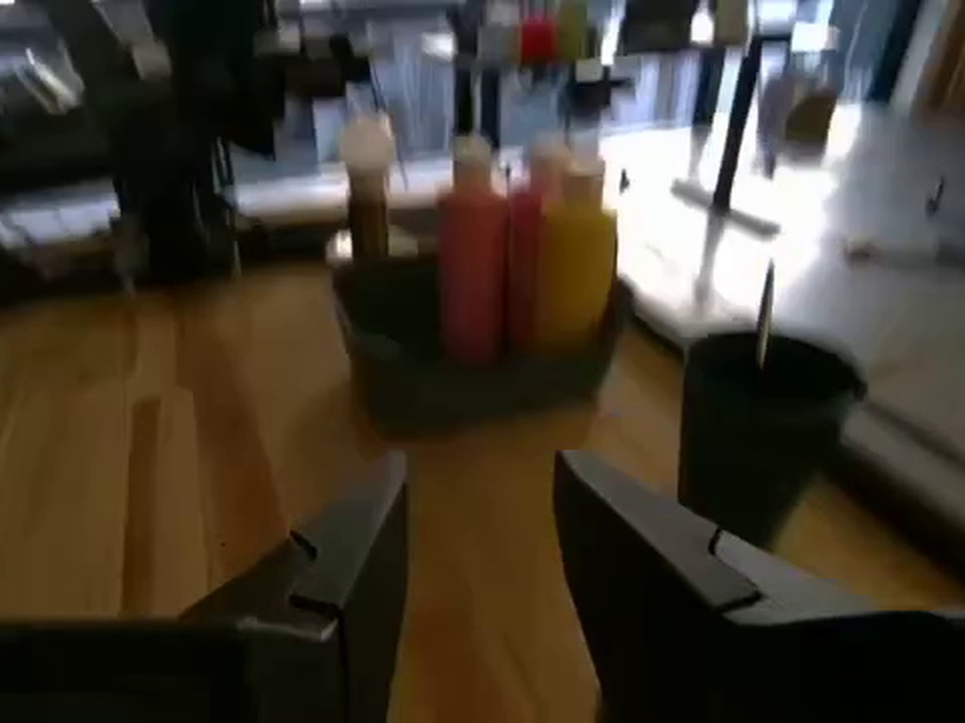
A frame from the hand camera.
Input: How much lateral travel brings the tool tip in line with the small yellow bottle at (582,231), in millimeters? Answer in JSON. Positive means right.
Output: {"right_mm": 83}
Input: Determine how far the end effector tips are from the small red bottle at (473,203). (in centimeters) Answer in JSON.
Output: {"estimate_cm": 35.7}
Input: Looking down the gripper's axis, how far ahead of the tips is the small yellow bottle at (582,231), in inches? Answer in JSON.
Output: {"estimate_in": 12.4}
